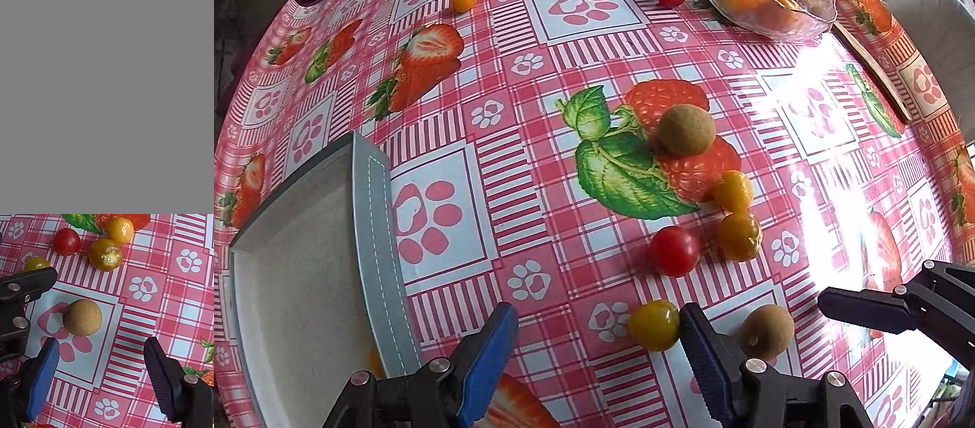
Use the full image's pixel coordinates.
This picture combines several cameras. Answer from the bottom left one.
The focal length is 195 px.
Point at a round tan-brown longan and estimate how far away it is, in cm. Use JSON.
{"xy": [83, 317], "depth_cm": 12.0}
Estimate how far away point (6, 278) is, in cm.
10.0
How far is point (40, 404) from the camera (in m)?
0.076
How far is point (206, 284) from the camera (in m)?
0.126
